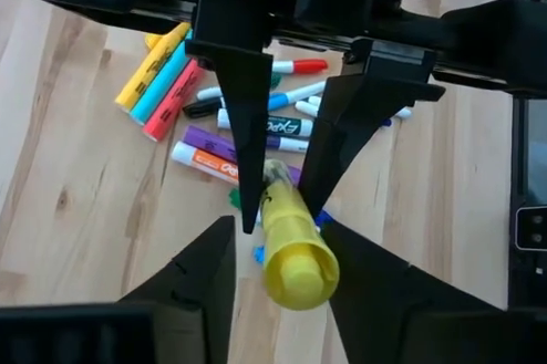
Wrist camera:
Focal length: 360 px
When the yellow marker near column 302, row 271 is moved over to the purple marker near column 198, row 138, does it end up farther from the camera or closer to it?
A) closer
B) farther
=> B
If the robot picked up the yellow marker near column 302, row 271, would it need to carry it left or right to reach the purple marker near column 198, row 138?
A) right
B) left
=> B
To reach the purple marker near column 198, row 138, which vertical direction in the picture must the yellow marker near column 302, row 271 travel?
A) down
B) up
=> B
